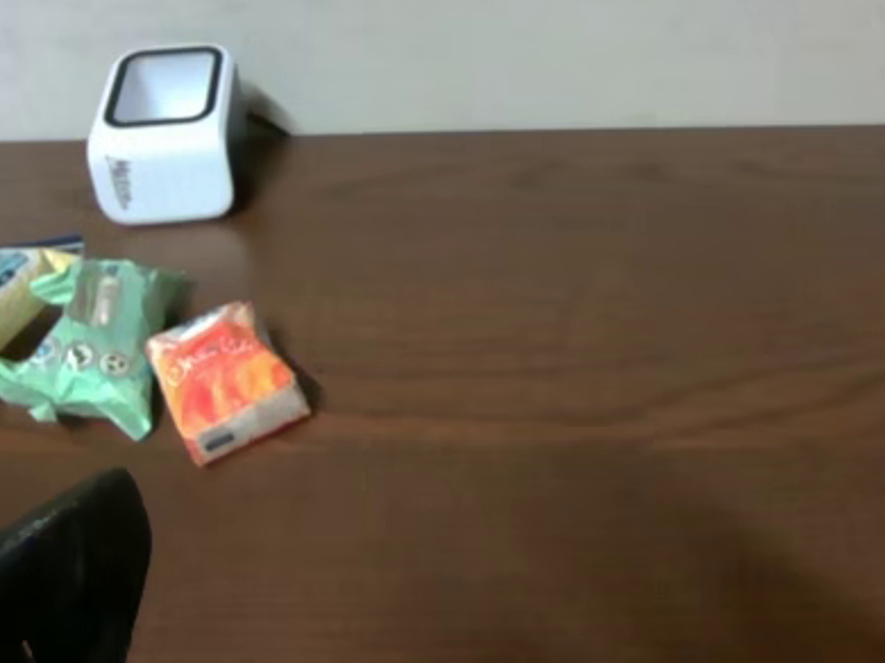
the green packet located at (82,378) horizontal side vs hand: Left.
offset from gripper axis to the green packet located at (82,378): Left 187 mm / down 115 mm.
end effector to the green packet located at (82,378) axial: 199 mm.
